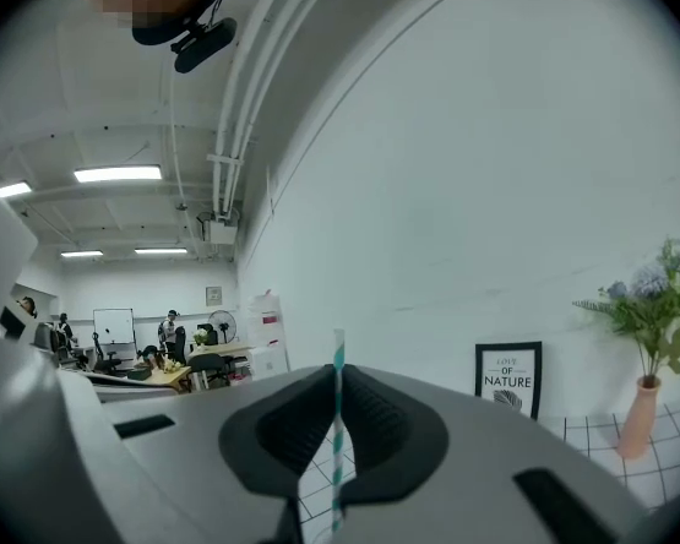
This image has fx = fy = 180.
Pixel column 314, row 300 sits 109.8 centimetres from the camera.
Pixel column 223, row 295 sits 520.4 centimetres from the camera.
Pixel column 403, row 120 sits 53.3 centimetres from the camera.
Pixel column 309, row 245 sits 113.4 centimetres from the camera.
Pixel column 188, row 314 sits 444.6 centimetres from the camera.
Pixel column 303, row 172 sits 121.8 centimetres from the camera.
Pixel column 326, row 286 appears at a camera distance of 97.5 centimetres.
